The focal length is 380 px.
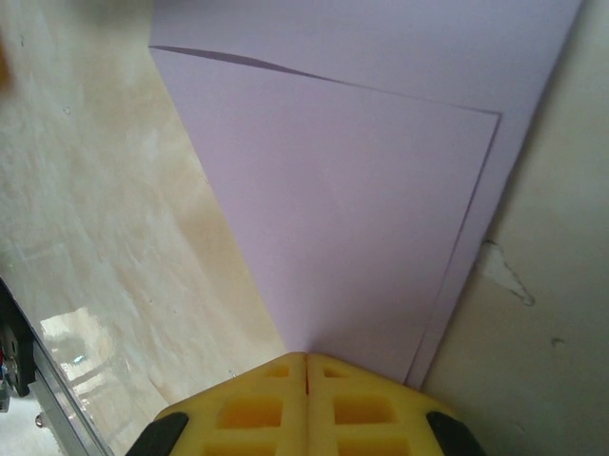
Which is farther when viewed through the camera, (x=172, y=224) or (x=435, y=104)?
(x=172, y=224)

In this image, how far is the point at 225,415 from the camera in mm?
68

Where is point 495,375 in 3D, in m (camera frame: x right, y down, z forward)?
(0.033, 0.025, 0.065)

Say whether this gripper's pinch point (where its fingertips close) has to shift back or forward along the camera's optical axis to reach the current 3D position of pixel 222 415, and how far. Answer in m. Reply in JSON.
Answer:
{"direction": "back", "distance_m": 0.027}

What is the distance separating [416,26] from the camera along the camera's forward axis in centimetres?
6.1

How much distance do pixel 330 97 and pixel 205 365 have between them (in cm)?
9.7

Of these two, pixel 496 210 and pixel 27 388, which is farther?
pixel 27 388

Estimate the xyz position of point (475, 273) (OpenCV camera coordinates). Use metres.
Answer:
(0.029, 0.007, 0.064)

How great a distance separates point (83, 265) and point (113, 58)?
0.342ft

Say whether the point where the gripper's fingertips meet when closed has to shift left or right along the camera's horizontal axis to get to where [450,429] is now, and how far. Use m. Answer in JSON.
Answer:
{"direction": "right", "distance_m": 0.023}

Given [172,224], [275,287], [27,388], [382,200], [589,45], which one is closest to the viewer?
[589,45]

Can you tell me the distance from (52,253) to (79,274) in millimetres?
38

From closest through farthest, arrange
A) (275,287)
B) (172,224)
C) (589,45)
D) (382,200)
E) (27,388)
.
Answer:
1. (589,45)
2. (382,200)
3. (275,287)
4. (172,224)
5. (27,388)

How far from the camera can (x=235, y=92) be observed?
3.65 inches

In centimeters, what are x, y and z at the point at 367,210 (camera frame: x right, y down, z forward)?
(1.2, -0.4, 7.4)

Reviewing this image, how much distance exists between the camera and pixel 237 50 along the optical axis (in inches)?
3.51

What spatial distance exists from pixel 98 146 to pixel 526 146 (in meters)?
0.151

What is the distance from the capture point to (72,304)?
0.206 m

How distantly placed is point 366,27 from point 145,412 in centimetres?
17.6

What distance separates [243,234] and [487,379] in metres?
0.066

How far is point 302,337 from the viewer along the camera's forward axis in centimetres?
9.3

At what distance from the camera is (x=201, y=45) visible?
98mm

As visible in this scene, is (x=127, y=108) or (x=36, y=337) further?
(x=36, y=337)

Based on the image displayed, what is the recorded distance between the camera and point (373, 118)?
0.229ft

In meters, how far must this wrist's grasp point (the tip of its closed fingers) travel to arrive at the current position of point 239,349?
0.028

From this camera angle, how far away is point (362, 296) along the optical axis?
0.259 ft

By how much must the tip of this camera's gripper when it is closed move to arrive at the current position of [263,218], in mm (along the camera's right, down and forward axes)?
(-11, -39, 1)
